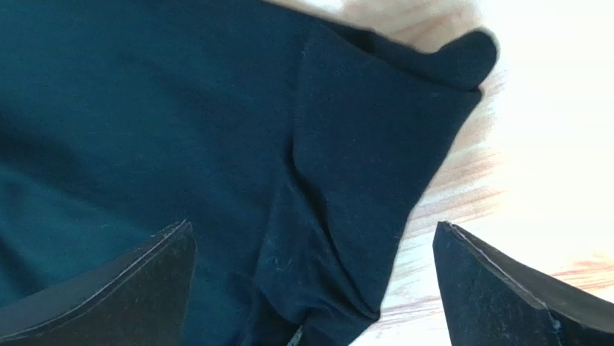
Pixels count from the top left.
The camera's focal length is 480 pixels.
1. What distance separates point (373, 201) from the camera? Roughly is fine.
Depth: 0.20 m.
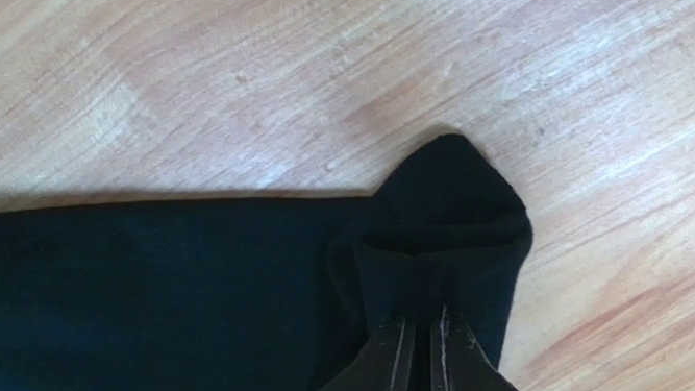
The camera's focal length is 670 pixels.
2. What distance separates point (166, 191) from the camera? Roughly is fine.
Depth: 0.19 m.
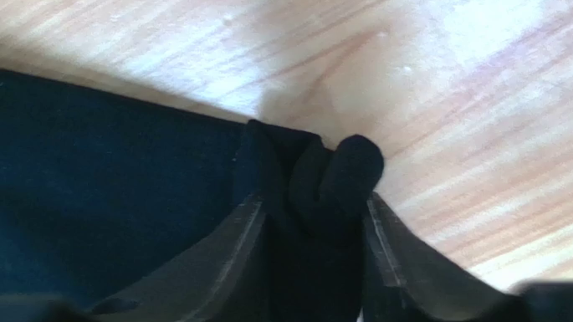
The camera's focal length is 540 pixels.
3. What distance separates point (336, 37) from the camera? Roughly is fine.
Depth: 0.15 m.
